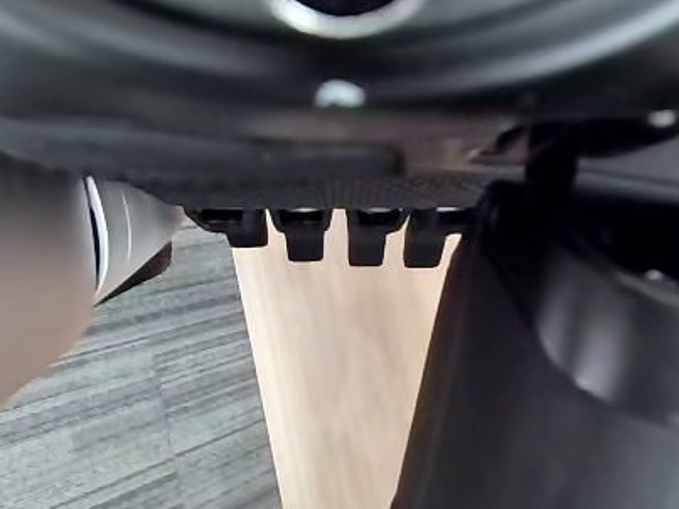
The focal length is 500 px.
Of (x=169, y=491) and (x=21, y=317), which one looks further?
(x=169, y=491)

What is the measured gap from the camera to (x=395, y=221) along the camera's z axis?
0.127 metres

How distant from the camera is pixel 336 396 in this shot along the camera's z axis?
2.050ft

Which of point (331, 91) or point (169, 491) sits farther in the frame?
point (169, 491)

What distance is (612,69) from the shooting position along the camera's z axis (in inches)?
1.88

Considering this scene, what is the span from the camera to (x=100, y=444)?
0.523 metres

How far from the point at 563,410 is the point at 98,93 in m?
0.055

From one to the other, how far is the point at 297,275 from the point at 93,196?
0.498m

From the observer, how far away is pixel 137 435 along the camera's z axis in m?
0.545

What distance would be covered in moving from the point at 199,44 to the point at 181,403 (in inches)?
23.17

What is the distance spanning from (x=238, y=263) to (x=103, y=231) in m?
0.512

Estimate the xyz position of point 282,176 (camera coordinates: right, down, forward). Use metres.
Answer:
(-0.008, -0.011, 0.071)

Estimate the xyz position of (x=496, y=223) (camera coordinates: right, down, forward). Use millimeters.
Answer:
(17, -3, 55)

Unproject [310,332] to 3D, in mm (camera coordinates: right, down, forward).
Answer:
(-36, 99, 618)

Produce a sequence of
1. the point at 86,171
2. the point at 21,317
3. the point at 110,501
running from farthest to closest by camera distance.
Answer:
the point at 110,501 → the point at 21,317 → the point at 86,171

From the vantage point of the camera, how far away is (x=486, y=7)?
4.5 centimetres

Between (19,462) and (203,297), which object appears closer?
(19,462)

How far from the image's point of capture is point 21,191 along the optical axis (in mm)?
96

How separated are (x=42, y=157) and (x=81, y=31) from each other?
2.3 centimetres

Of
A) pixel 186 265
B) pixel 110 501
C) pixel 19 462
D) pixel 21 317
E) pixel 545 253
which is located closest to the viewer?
pixel 545 253

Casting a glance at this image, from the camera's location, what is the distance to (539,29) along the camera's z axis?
0.046m

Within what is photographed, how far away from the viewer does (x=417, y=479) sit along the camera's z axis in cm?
6.1
